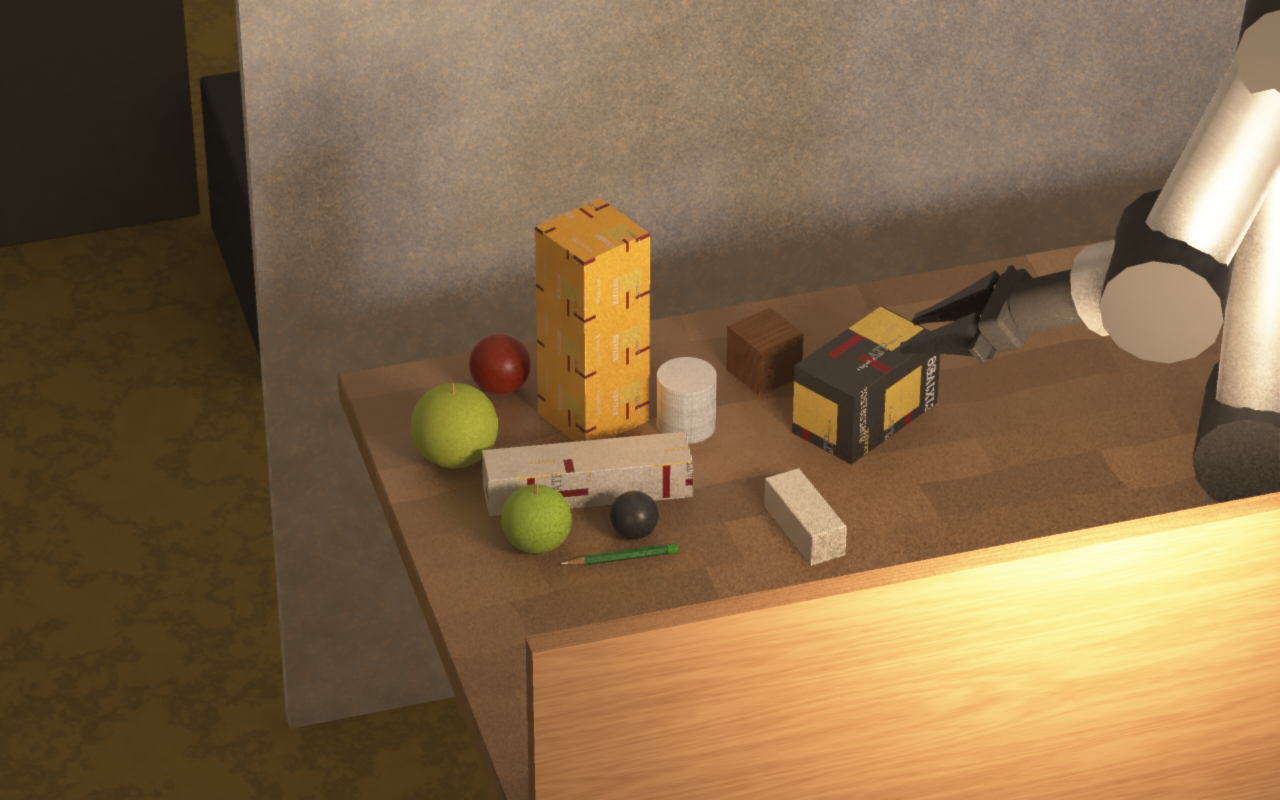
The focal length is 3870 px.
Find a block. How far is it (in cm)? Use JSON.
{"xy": [805, 516], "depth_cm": 336.8}
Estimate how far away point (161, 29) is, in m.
4.89
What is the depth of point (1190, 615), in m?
3.04
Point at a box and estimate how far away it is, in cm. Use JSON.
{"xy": [593, 322], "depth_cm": 341.5}
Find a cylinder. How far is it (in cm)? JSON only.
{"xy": [686, 398], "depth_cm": 347.3}
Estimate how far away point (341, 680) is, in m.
4.26
